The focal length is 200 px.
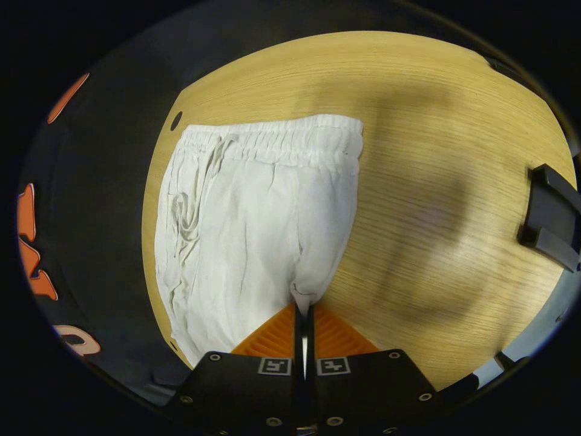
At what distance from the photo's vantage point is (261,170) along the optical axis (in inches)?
6.26

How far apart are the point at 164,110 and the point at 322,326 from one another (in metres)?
0.67

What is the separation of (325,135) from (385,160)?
4.7 centimetres

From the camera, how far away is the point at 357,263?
0.12m

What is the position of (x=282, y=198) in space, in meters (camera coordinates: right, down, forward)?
(-0.006, -0.016, 0.143)

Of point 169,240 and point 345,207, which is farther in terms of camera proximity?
point 169,240

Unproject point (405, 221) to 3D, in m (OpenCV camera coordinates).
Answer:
(0.068, 0.002, 0.100)

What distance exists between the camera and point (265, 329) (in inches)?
3.74

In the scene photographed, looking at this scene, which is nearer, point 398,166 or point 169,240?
point 398,166

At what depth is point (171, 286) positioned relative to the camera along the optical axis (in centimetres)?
27.0

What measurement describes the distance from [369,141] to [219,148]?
15.7 centimetres

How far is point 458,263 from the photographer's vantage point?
78mm

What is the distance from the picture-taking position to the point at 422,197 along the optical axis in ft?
0.31

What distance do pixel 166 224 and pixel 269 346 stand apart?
0.980 ft

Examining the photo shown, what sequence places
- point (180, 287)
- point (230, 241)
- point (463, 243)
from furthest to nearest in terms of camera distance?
point (180, 287), point (230, 241), point (463, 243)

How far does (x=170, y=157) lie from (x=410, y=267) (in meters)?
0.43

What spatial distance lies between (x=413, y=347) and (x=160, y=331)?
917 mm

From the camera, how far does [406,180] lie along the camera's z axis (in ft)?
0.33

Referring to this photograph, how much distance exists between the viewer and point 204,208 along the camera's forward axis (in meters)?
0.20

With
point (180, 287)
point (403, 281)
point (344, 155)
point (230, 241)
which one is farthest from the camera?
point (180, 287)

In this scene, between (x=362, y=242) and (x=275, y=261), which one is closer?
(x=362, y=242)

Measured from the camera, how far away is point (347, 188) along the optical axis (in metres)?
0.12

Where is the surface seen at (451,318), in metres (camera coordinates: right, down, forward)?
(0.102, 0.073, 0.075)
